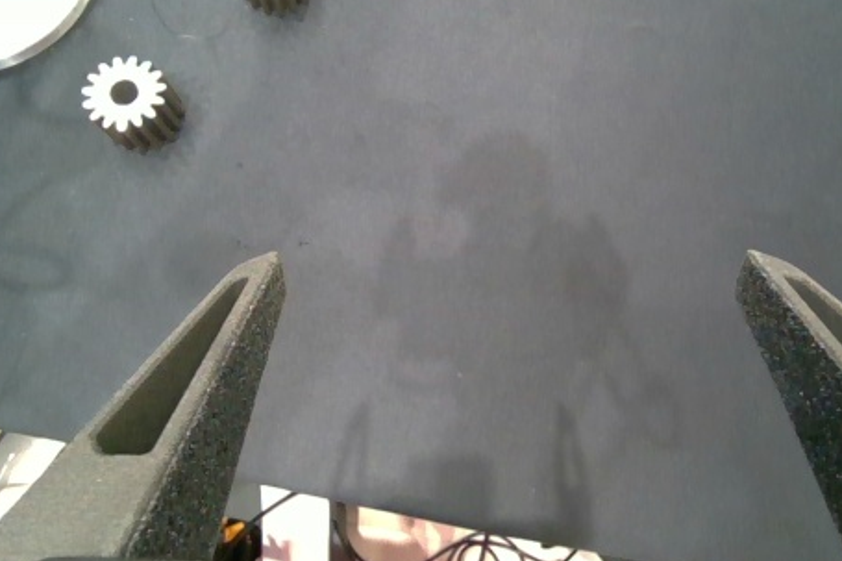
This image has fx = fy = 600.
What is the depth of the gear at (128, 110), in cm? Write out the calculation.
Real span ≈ 3.9 cm
Edges: (107, 132), (162, 77)
Apparent span = √((162 - 107)² + (132 - 77)²) = 78 px
Distance from the camera = focal length × real span / apparent span = 600 × 3.9 / 78 = 30.0 cm
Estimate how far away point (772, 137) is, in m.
0.347
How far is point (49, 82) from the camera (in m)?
0.331
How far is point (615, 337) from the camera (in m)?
0.318
